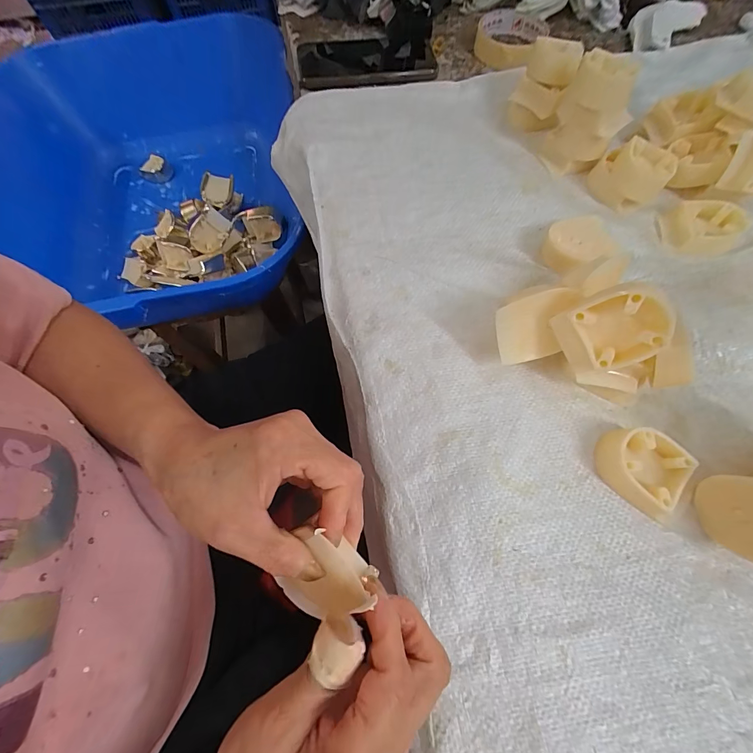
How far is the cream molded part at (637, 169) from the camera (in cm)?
33.6
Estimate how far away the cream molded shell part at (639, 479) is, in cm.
24.3
